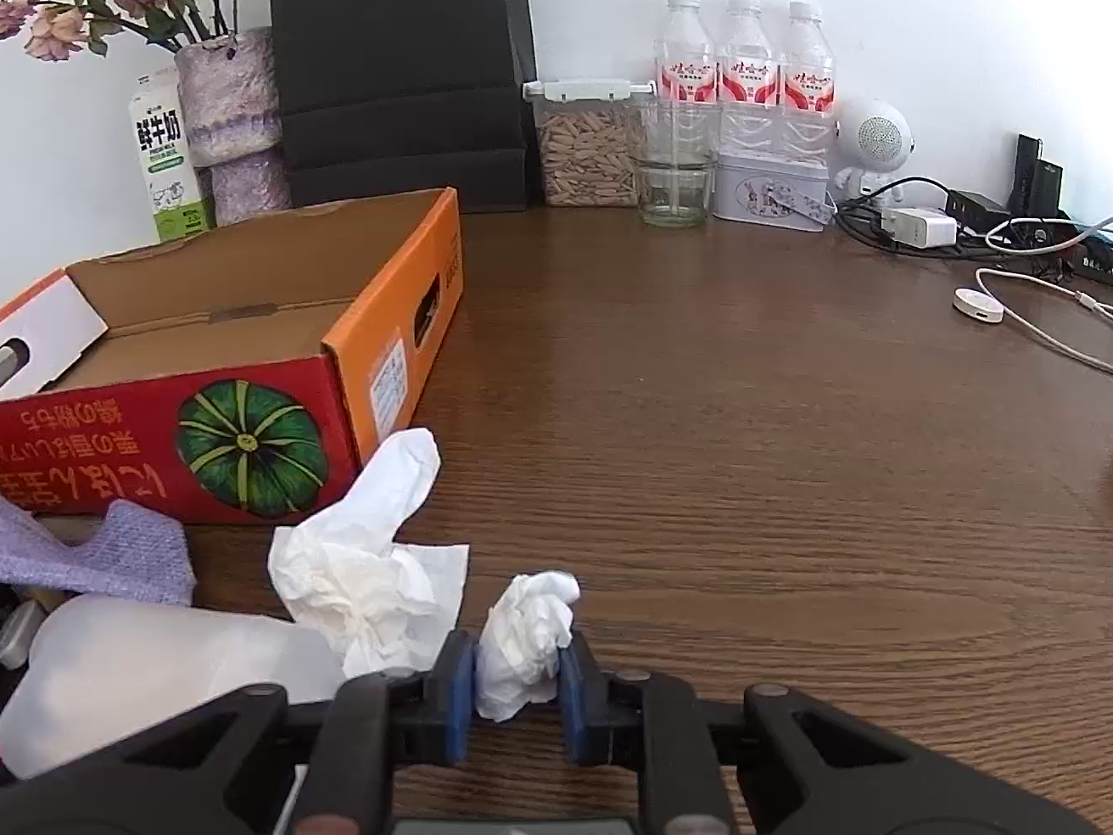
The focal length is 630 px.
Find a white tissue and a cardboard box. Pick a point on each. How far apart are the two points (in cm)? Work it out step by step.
White tissue: pixel (529, 620), depth ≈ 13.4 cm
Cardboard box: pixel (223, 376), depth ≈ 18.5 cm
Gap across the image ≈ 11.6 cm
Depth gap = 18.5 − 13.4 = 5.1 cm
Distance = √(gap across the image² + depth gap²) = √(11.6² + 5.1²) = 12.7 cm
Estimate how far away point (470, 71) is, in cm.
48.5
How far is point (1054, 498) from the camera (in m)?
0.205
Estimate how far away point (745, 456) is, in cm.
24.3
